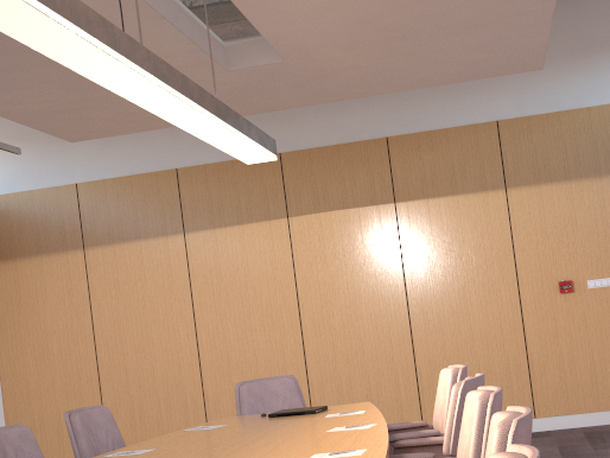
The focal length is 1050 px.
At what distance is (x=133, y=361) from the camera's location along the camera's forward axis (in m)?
10.8

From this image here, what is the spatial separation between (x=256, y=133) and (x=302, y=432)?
6.29 feet

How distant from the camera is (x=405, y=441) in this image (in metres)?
5.58

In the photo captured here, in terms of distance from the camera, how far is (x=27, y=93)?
7.26m

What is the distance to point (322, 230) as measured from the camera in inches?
414

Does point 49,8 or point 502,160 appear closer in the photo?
point 49,8

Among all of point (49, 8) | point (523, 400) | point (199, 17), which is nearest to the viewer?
point (49, 8)

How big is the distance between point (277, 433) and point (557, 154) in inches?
219

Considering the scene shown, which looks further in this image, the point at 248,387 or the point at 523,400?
the point at 523,400

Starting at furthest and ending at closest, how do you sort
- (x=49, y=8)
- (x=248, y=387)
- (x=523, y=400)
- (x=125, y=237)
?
(x=125, y=237)
(x=523, y=400)
(x=248, y=387)
(x=49, y=8)

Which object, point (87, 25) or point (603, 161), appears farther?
point (603, 161)

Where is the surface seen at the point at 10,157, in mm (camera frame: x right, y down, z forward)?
(-3090, -747, 11173)

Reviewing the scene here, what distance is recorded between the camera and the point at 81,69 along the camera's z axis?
4.14m

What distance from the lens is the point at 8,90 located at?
7.13 m

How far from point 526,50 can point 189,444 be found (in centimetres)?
396

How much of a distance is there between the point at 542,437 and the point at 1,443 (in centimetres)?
555

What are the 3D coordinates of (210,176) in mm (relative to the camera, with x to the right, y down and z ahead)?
(-955, -532, 10757)

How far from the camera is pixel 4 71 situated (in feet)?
21.8

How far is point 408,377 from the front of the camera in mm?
10260

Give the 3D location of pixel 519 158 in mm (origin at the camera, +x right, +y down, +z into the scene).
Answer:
(2077, -682, 10207)

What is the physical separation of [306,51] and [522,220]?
12.8 ft

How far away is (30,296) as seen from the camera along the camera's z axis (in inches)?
434

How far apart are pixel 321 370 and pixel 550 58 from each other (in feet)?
12.4
